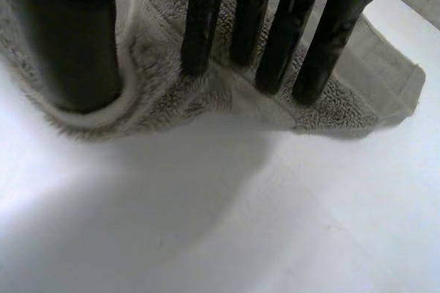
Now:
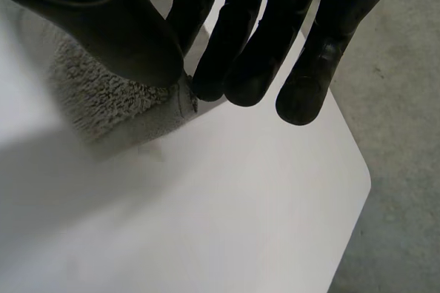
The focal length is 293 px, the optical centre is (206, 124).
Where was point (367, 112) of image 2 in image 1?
out of view
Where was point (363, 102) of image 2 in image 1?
out of view
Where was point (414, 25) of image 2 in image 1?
out of view
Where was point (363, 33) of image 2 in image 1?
out of view
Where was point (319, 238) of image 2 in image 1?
out of view
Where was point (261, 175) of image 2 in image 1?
out of view
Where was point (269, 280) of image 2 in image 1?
out of view
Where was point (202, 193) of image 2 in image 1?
out of view
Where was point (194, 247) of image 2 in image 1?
out of view
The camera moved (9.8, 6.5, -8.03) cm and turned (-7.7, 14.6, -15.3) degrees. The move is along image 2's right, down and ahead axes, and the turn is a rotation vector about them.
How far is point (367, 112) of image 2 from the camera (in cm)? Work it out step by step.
Match in image 1: out of view, so can't triangulate
Depth ≈ 66.3 cm
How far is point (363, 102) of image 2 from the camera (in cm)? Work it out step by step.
Match in image 1: out of view, so can't triangulate
Depth ≈ 66.1 cm
